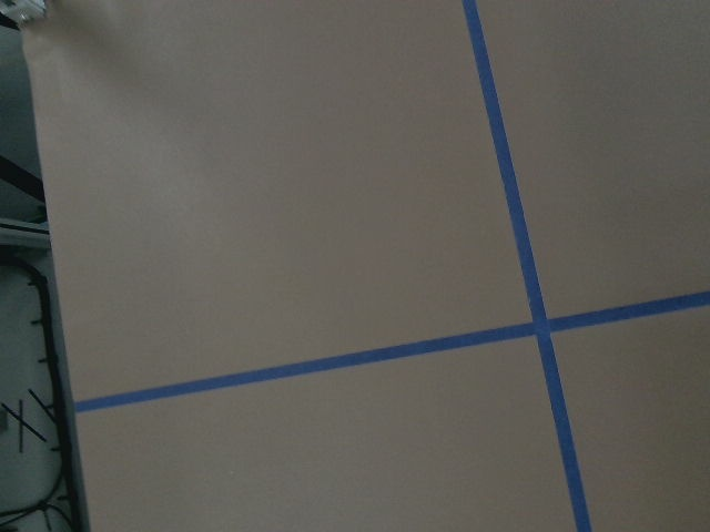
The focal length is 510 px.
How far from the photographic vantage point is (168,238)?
0.44 meters

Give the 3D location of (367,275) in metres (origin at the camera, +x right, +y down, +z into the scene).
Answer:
(0.010, 0.006, 0.407)

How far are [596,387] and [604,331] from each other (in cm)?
4.0

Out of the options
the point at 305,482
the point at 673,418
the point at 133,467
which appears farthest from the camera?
the point at 133,467

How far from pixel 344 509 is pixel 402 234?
0.22 meters

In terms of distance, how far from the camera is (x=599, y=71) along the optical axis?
0.38 meters

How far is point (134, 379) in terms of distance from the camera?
0.44 meters

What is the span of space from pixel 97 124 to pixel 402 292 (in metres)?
0.31

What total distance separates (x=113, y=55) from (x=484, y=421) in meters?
0.44

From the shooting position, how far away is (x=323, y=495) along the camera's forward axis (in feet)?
1.34

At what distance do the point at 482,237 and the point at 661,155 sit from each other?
138 mm

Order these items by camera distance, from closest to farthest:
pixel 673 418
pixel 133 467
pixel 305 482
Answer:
pixel 673 418 < pixel 305 482 < pixel 133 467

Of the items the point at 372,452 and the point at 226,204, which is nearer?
the point at 372,452

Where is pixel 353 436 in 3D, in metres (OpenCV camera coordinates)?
(-0.001, 0.132, 0.405)

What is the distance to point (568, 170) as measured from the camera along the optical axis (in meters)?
0.38

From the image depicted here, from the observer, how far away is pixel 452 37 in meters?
0.40

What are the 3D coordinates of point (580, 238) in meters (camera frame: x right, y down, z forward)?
(0.165, -0.021, 0.377)

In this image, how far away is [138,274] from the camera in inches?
17.60

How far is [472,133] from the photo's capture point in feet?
1.30

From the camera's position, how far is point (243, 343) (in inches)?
16.76

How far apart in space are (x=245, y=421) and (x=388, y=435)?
0.12m

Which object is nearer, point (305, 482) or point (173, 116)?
point (305, 482)
